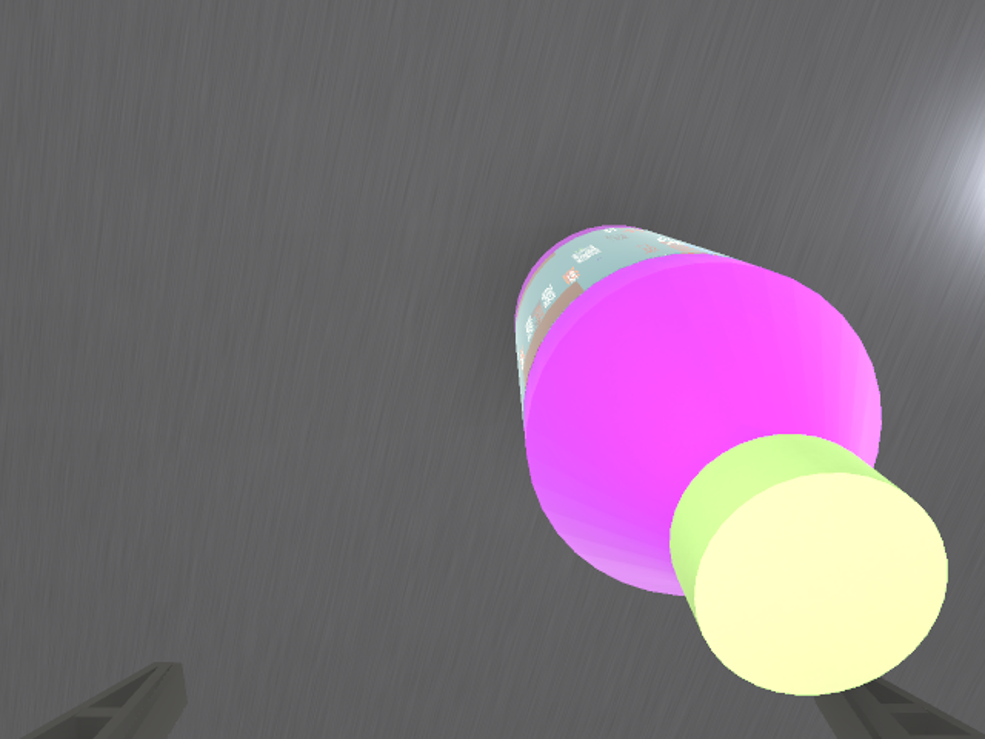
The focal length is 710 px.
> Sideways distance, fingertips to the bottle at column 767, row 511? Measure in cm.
For the bottle at column 767, row 511: 3.1 centimeters to the right.
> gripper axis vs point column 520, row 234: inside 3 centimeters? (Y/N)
N
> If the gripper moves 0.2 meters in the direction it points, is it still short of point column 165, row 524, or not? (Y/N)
N
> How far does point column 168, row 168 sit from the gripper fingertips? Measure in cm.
Distance is 20.2 centimeters.
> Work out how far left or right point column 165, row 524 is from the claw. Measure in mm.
Roughly 126 millimeters to the left.
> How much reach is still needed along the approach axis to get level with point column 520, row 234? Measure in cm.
14.7 centimeters forward.
